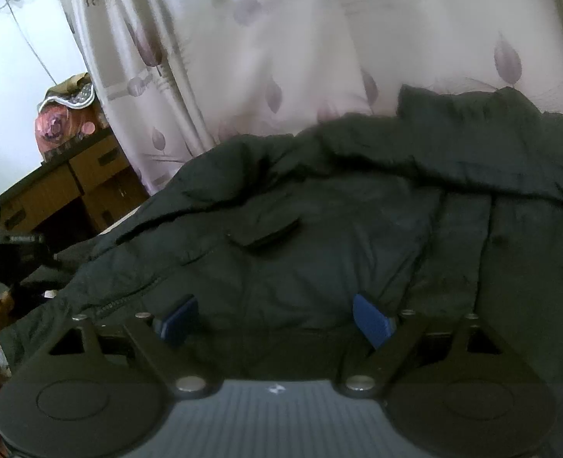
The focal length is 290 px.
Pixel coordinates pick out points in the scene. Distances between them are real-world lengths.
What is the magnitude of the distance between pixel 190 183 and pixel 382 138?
0.236 metres

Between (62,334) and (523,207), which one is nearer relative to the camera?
(62,334)

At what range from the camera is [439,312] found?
0.452 ft

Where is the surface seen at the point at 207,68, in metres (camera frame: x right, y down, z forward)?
(-0.176, -0.387, 0.600)

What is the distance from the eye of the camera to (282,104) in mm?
641

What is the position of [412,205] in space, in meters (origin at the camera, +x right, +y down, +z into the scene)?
(0.105, -0.019, 0.212)

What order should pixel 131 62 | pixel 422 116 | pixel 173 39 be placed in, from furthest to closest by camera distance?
1. pixel 131 62
2. pixel 173 39
3. pixel 422 116

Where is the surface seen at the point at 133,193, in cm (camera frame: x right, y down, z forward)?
(-55.7, -13.4, 97.6)

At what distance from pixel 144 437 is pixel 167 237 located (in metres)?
0.254

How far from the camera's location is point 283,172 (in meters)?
0.328

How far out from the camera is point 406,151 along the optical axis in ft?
0.842

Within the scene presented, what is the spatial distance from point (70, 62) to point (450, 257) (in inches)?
60.46

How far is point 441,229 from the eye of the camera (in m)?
0.190

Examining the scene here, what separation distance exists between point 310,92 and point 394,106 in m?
0.192

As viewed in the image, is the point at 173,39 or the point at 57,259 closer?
the point at 57,259

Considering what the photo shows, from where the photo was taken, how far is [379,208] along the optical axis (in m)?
0.225

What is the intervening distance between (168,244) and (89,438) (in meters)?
0.245

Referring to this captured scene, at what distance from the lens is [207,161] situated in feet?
1.214

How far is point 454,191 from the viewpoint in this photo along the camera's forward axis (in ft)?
0.679

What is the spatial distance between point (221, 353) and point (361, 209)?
0.154 meters

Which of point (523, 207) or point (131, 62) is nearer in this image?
point (523, 207)

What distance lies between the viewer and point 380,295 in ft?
0.544

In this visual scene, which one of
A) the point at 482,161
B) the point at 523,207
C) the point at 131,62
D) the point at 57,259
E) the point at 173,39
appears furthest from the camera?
the point at 131,62
